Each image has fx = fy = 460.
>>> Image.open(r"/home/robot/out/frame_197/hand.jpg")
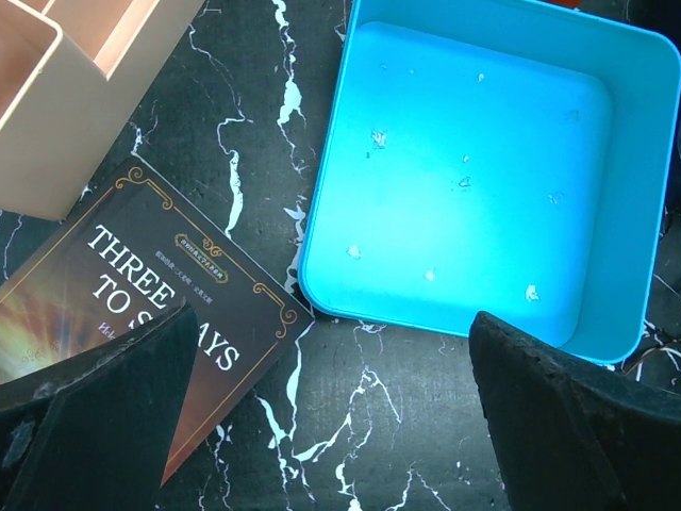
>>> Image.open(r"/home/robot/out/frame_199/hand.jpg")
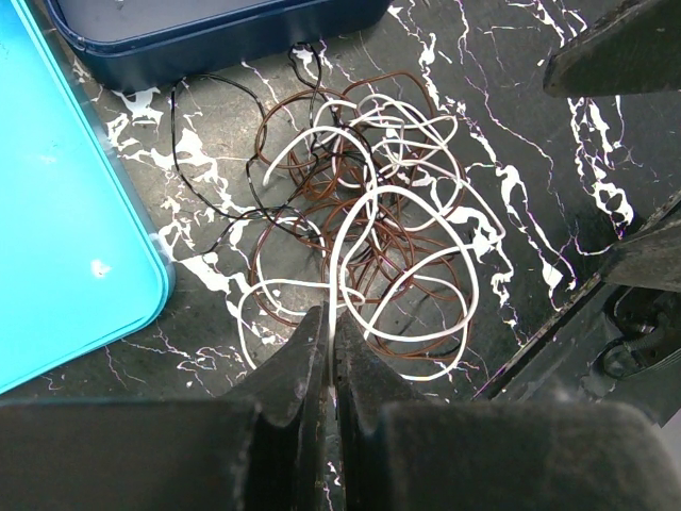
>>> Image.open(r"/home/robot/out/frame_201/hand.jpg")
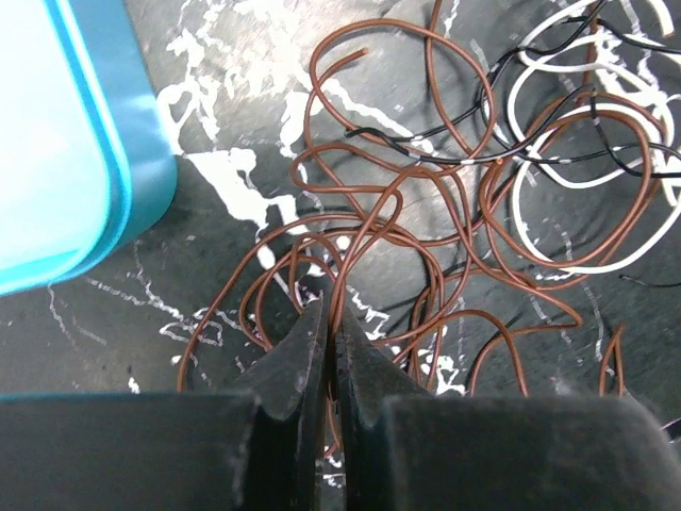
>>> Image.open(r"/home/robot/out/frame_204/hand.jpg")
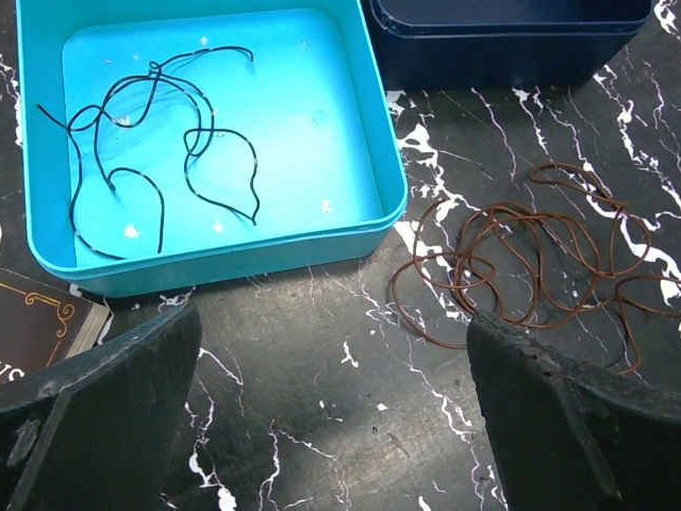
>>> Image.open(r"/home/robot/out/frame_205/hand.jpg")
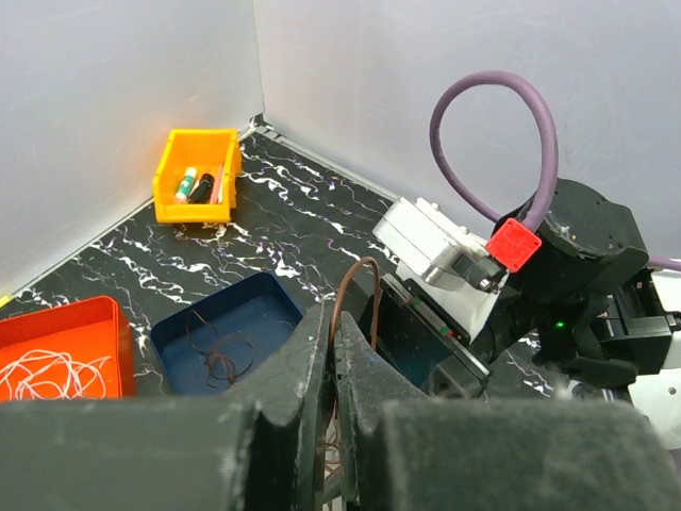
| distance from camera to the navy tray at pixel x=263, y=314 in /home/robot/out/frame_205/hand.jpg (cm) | 67.1 |
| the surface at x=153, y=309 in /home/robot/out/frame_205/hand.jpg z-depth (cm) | 67.4 |
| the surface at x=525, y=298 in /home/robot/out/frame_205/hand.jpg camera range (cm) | 28.3 |
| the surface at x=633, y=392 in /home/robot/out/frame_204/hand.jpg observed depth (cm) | 7.8 |
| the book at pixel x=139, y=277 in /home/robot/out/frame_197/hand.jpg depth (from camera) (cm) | 26.2 |
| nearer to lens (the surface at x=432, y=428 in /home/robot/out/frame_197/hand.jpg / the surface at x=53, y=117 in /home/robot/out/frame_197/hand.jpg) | surface at x=53, y=117 in /home/robot/out/frame_197/hand.jpg |
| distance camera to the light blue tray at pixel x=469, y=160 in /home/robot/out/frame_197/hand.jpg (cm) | 29.3 |
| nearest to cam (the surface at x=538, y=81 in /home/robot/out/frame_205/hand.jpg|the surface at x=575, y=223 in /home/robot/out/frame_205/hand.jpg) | surface at x=575, y=223 in /home/robot/out/frame_205/hand.jpg |
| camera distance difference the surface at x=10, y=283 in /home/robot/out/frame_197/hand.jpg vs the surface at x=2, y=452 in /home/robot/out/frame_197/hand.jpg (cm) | 19.4 |
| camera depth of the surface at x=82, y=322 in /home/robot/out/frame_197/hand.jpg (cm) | 25.8 |
